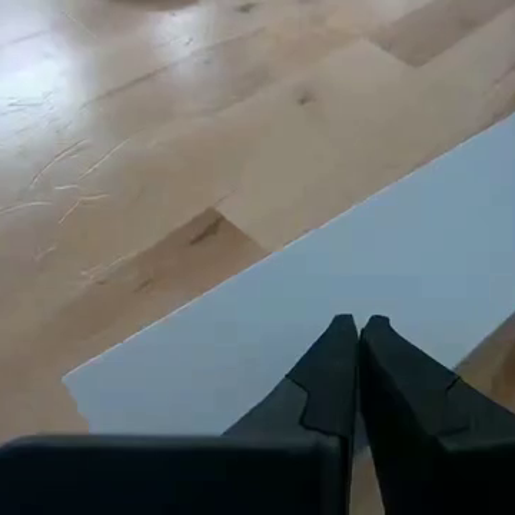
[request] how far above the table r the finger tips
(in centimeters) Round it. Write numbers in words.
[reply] Six centimetres
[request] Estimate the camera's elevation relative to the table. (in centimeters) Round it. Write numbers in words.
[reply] Fifteen centimetres
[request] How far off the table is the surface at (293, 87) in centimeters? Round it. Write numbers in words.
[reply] Zero centimetres
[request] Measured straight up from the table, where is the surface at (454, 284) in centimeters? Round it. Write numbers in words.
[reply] Six centimetres
